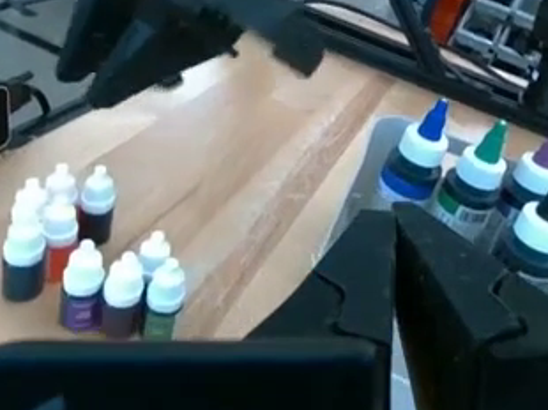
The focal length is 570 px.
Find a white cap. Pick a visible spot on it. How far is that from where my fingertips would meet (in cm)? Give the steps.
Where the fingertips would meet: at (390, 221), depth ~ 10.9 cm
White cap: at (168, 280), depth ~ 26.8 cm
Ahead = object depth - fingertip depth = 26.8 - 10.9 = 15.9 cm
Right of the fingertips ~ -8.9 cm
Down from the fingertips ~ 5.5 cm
Distance = sqrt(ahead**2 + right**2 + down**2) = sqrt(15.9**2 + (-8.9)**2 + 5.5**2) = 19.0 cm
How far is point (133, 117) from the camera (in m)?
0.454
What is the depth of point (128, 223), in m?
0.349
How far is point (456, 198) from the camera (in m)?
0.342
